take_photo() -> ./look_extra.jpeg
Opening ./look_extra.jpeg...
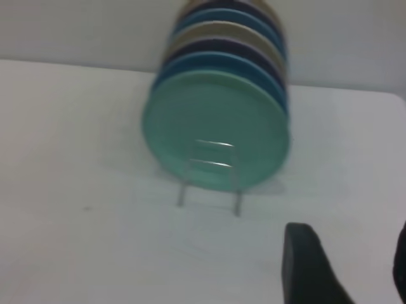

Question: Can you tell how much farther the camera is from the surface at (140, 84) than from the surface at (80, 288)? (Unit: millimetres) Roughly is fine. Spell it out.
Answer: two hundred eighty-two millimetres

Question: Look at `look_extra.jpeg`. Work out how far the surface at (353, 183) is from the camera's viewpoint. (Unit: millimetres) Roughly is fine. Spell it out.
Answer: six hundred one millimetres

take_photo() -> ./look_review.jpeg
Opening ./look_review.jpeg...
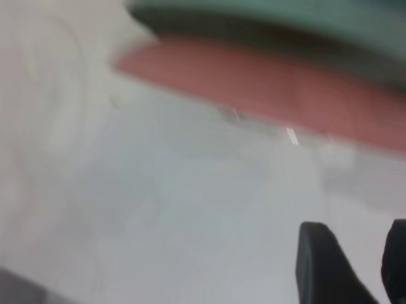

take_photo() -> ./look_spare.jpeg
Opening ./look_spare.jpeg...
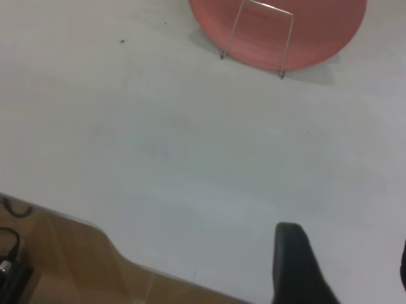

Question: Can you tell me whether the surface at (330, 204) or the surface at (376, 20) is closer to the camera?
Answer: the surface at (330, 204)

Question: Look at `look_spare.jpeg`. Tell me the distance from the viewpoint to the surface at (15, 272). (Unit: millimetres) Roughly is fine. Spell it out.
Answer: one thousand one hundred thirty-nine millimetres

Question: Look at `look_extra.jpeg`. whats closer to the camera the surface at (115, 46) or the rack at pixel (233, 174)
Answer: the rack at pixel (233, 174)

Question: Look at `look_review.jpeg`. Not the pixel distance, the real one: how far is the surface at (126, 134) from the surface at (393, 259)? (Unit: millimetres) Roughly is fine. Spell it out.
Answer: three hundred twenty-five millimetres

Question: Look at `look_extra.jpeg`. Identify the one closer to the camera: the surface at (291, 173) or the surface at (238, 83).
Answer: the surface at (238, 83)

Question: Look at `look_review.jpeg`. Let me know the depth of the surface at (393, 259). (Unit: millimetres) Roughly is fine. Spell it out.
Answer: one hundred nineteen millimetres

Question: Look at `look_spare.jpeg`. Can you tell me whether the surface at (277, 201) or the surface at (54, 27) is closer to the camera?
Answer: the surface at (277, 201)

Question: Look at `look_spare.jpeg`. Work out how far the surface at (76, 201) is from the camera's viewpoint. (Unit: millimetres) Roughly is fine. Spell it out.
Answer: four hundred twenty-eight millimetres

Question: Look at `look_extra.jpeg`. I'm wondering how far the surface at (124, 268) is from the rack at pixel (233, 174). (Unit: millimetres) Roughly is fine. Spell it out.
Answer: one hundred ninety-eight millimetres

